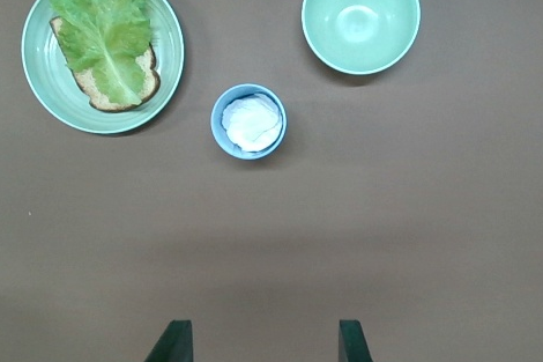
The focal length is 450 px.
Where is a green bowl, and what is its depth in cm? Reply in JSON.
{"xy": [362, 4], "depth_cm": 54.8}
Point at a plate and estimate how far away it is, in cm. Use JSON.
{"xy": [51, 81], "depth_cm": 55.5}
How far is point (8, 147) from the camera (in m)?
0.577
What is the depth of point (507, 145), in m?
0.572
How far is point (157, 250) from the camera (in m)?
0.585
